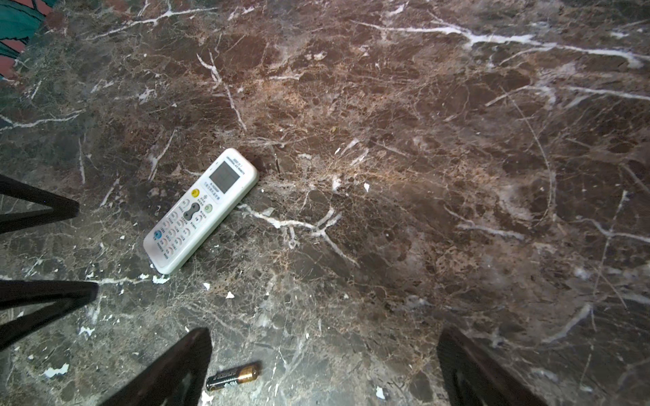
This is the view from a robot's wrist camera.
### Need the farther of the spot at pixel x=481, y=282 and the spot at pixel x=193, y=230 from the camera.
Farther: the spot at pixel x=193, y=230

### I'm trying to tell which is farther from the camera, the spot at pixel x=177, y=349 or the spot at pixel x=579, y=242.
My answer is the spot at pixel x=579, y=242.

### What distance separates the spot at pixel x=542, y=345 from the camera, in inches?
Roughly 6 inches.

### camera to the spot at pixel x=53, y=202 longer than camera to the spot at pixel x=250, y=120?
No.

